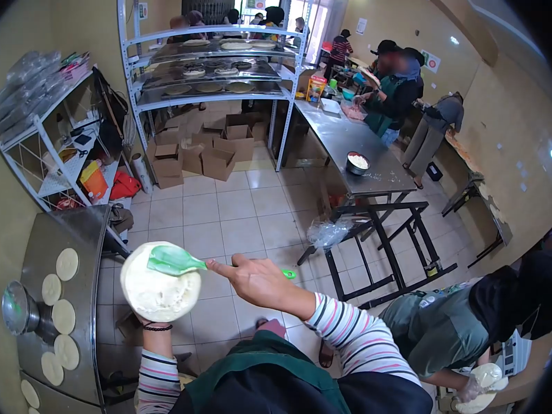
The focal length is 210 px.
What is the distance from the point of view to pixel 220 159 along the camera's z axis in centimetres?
174.0

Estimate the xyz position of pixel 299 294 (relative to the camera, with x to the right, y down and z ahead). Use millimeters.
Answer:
(40, 139, 320)

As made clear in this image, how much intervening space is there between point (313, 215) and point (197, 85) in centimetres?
139.4

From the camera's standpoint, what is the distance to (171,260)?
343 millimetres

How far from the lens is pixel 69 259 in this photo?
1.795ft

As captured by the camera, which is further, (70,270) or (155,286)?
(70,270)

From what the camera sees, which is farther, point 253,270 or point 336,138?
point 336,138

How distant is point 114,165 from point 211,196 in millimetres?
846

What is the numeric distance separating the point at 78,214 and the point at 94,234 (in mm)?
195

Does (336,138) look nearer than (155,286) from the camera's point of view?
No

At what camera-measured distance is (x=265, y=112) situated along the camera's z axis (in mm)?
2470

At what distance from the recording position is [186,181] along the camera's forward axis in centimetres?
173.6

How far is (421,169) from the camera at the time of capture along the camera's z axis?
2.216 m

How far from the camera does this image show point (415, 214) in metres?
1.114

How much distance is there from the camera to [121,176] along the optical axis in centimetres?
131.5

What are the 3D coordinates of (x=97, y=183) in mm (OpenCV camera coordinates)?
(-1084, -161, 949)

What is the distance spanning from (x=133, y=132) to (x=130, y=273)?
117.9 cm

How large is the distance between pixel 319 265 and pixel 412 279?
0.931 meters

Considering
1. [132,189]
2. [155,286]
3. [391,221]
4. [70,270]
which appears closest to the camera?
[155,286]

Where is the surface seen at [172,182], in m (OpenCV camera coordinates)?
(-0.885, -0.217, 1.658)

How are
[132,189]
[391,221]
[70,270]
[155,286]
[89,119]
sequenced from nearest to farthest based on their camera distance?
[155,286] → [70,270] → [89,119] → [132,189] → [391,221]

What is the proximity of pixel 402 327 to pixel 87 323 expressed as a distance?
3.721ft

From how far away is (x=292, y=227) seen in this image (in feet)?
5.425
